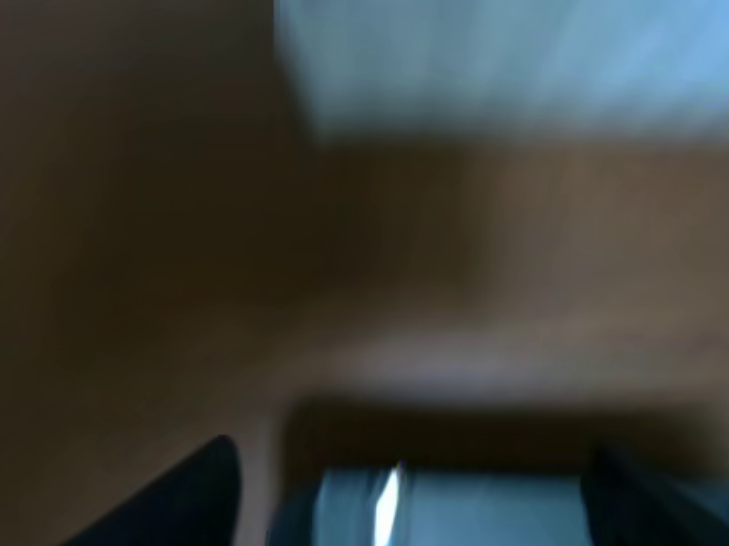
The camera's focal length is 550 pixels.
Query: If you measured straight from the point at (680, 44) to the point at (142, 108) with a ruler, what would you get? Give it in centimeters.
Result: It's about 20.2 centimeters.
Query: What's the range from the camera to the point at (328, 262)? Give it in centimeters.
Result: About 22.0 centimeters.
Query: camera to the point at (361, 140) distance pls
Give it in centimeters.
Result: Depth: 22.0 centimeters.
